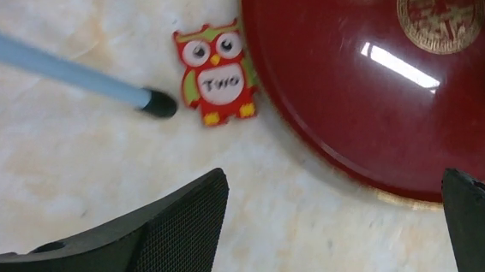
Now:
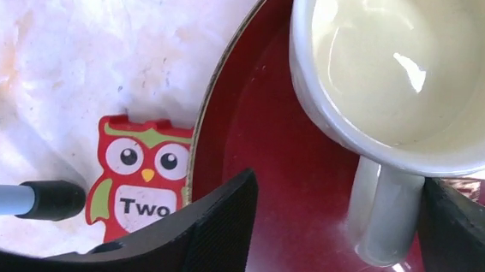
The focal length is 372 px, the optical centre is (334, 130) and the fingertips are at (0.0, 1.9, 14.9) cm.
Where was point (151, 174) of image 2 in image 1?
[217, 59]
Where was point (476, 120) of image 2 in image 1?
out of view
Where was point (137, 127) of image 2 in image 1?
[197, 32]
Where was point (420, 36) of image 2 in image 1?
out of view
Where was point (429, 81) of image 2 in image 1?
out of view
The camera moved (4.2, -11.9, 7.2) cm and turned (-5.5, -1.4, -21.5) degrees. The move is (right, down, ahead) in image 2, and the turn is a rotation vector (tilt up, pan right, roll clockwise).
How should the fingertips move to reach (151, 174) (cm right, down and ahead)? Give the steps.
Same point in image 1: (217, 59)
Lens distortion: small
Without the rotation = (217, 59) rotated by (5.5, 1.4, 21.5) degrees = (265, -15)
Disparity in y = -15 - 174 = -189 px
Pixels from centre = -15 - 130 = -145 px
Depth = (focal length * move down - pixels from centre * move ahead) / disparity = (372 * (-11.9) - (-145) * 7.2) / (-189) = (-4426.8 - (-1044)) / (-189) = -3382.8 / (-189) = 17.9 cm
Right of the camera = (x - centre x) * depth / focal length = (151 - 334) * 17.9 / 372 = -8.8 cm
Down from the camera = (y - centre y) * depth / focal length = (174 - 130) * 17.9 / 372 = 2.1 cm
From the fingertips = (right, down, depth) - fingertips = (-8.8, 2.1, 17.9) - (0.0, 1.9, 14.9) = (-8.8, 0.2, 3.0) cm
Would closing now pinch that exact spot? no
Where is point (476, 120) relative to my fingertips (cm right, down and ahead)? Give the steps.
Same point in image 1: out of view, so can't triangulate
Estimated depth: about 13.1 cm
Right of the camera = (x - centre x) * depth / focal length = (476 - 334) * 13.1 / 372 = 5.0 cm
Down from the camera = (y - centre y) * depth / focal length = (120 - 130) * 13.1 / 372 = -0.4 cm
From the fingertips = (right, down, depth) - fingertips = (5.0, -0.4, 13.1) - (0.0, 1.9, 14.9) = (5.0, -2.3, -1.8) cm
Would closing now pinch that exact spot? no
